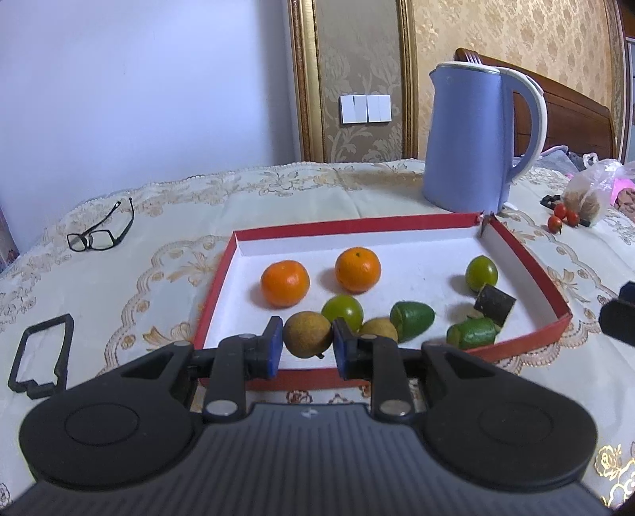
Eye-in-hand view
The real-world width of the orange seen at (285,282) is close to 44 mm.
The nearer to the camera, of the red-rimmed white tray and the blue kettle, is the red-rimmed white tray.
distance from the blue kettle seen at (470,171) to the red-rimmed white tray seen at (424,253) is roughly 166 mm
